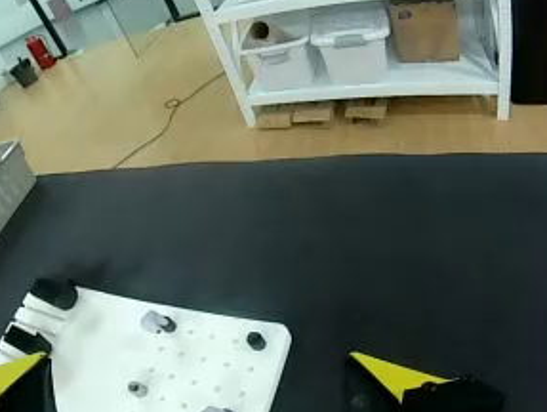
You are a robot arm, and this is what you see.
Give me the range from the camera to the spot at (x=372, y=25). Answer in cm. 143.3
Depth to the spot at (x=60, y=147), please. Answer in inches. 93.1
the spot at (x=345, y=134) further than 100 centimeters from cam yes
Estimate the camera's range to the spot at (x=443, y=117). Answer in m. 1.577
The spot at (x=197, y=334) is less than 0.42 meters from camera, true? yes
